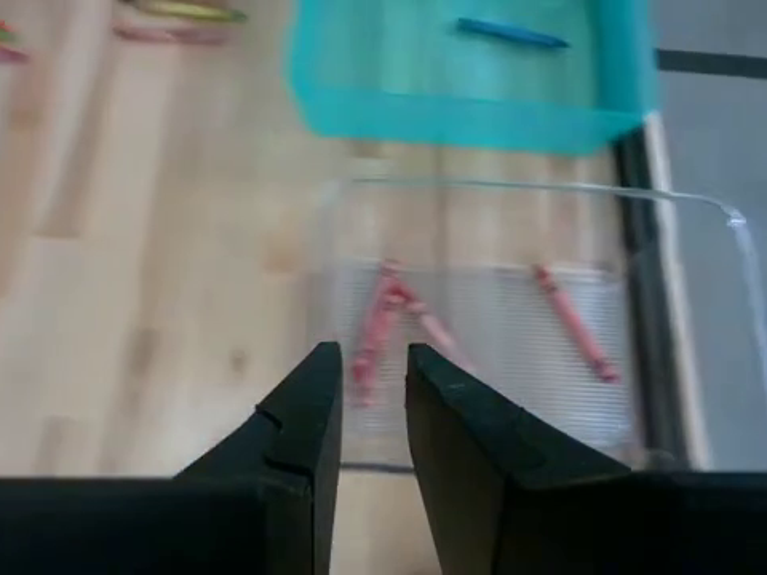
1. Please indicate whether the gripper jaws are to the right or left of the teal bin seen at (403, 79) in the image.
Left
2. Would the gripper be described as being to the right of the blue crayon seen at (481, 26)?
No
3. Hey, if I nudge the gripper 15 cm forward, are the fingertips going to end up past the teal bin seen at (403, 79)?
No
